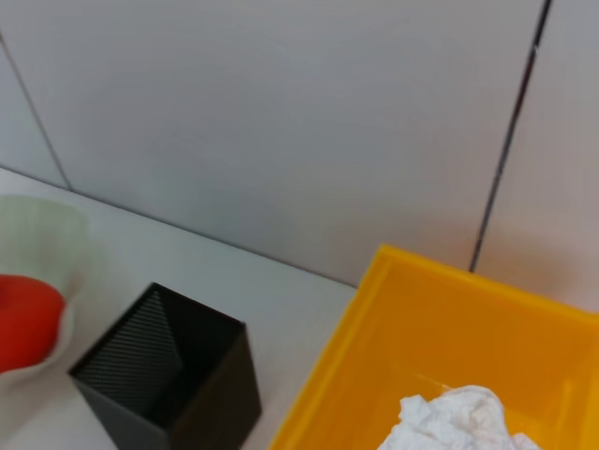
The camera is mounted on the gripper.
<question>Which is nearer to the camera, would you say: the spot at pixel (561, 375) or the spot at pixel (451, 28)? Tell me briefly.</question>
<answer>Looks like the spot at pixel (451, 28).</answer>
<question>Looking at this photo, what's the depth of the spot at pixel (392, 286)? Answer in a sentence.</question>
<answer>It's about 357 millimeters away.</answer>
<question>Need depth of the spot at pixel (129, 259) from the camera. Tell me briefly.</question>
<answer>About 513 millimeters.</answer>
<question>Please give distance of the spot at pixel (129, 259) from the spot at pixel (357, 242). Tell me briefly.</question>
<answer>approx 215 millimeters</answer>
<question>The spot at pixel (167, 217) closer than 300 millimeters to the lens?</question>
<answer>No</answer>
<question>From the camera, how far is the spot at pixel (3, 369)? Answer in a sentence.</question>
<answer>That's 400 millimeters.</answer>
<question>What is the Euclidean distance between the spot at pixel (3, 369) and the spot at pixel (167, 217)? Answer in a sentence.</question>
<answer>They're about 188 millimeters apart.</answer>
